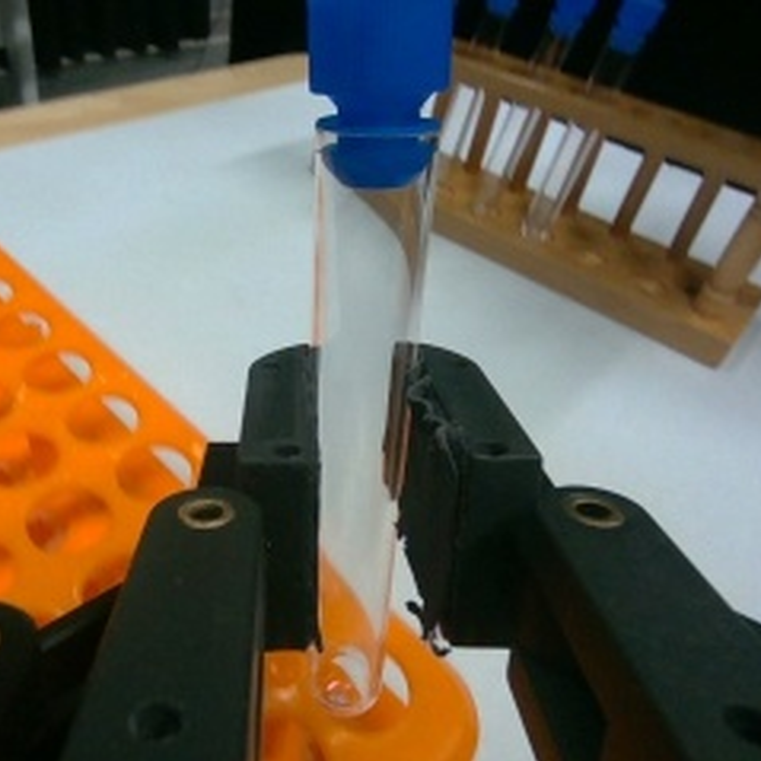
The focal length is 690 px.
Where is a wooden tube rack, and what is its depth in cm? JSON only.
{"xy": [689, 300], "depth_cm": 32.2}
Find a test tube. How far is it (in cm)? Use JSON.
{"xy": [374, 160], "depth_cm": 6.5}
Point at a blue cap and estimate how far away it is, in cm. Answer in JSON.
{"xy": [568, 30], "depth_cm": 30.5}
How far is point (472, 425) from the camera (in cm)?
8.0
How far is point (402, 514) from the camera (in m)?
0.09
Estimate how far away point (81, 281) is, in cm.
30.0
